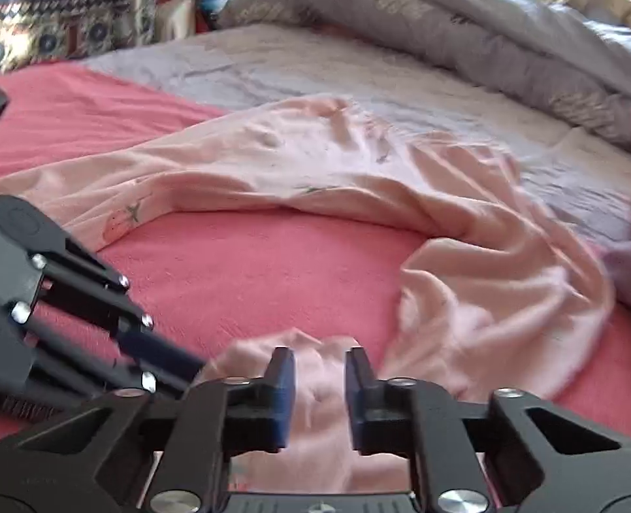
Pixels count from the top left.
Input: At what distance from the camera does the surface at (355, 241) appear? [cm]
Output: 37.7 centimeters
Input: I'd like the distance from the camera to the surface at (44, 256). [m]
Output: 0.209 meters
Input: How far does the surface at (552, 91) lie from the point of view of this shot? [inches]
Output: 30.4 inches
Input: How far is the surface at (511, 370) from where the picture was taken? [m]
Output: 0.271 meters
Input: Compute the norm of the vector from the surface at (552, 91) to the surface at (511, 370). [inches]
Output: 27.3 inches
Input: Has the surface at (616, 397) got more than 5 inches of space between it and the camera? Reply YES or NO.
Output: YES
